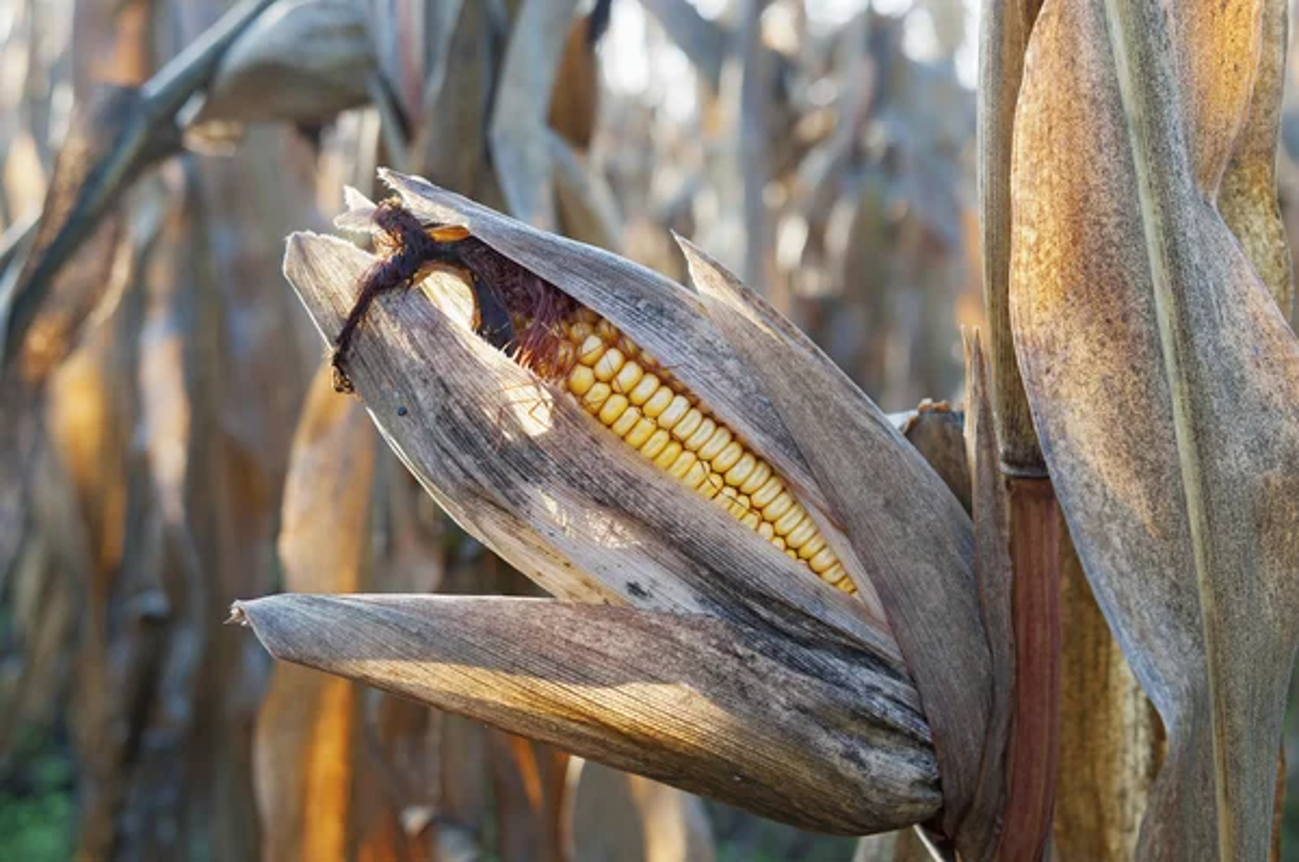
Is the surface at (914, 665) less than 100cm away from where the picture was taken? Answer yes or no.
yes

